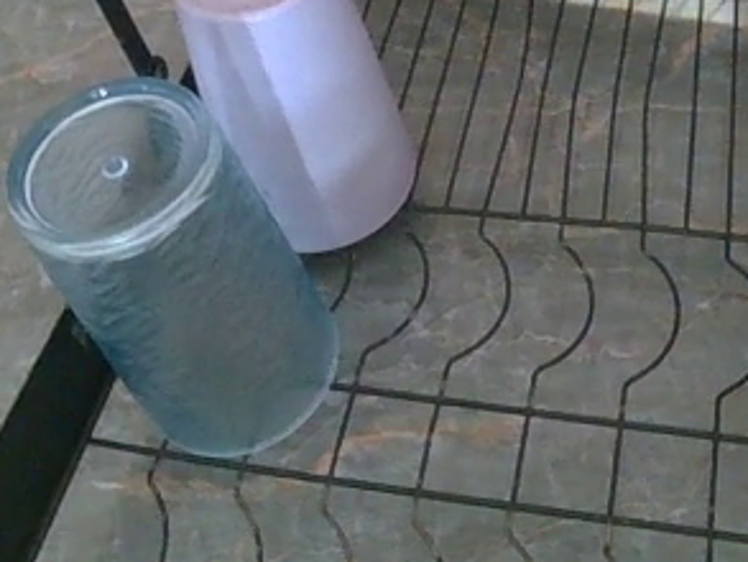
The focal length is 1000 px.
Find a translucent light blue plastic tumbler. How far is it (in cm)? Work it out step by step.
Pixel: (149, 228)
Opposite edges: (86, 325), (268, 211)
Span in pixels = √((268 - 86)² + (325 - 211)²) = 215 px
Real span ≈ 6.7 cm
Depth = focal length × real span / span in pixels = 1000 × 6.7 / 215 = 31.2 cm
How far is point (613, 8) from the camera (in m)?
0.54
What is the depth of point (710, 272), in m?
0.42
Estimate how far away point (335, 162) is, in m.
0.40
